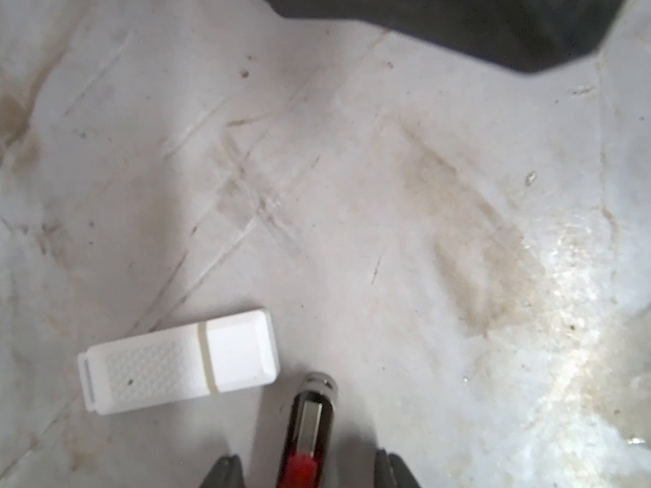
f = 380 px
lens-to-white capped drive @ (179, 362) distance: 94mm.
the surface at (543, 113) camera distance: 99mm.
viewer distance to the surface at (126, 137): 104mm.
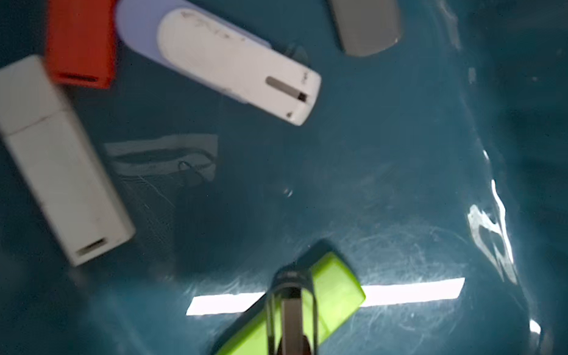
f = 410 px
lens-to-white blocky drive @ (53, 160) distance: 117mm.
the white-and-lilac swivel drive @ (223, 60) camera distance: 114mm.
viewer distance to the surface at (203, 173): 127mm.
